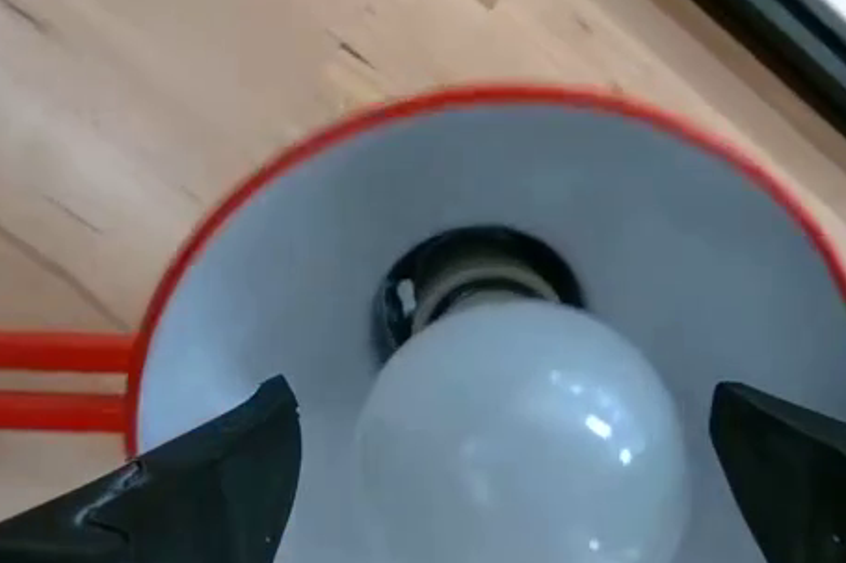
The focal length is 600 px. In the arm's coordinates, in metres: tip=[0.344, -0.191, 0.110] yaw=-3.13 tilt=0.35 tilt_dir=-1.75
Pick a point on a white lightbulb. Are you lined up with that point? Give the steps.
White lightbulb: pixel (521, 456)
Where the gripper would land: (514, 410)
Gap right in the image ≈ 0.000 m
Gap up in the image ≈ -0.005 m
Image right, in the arm's axes = (cos(yaw), sin(yaw)) = (cos(-3.13), sin(-3.13)) = (-1.000, -0.012)
Image up, in the arm's axes = (-sin(yaw), cos(yaw)) = (0.012, -1.000)
Move = gap right × image right + gap up × image up = 0.000 × (-1.000, -0.012) + (-0.005) × (0.012, -1.000) = (0.000, 0.005) m
Goal = tip + move = (0.344, -0.191) + (0.000, 0.005) = (0.344, -0.186) m
Length of the move = √(0.000² + 0.005²) = 0.005 m
Lined up (within 0.02 m)? 0.005 < 0.02, so yes
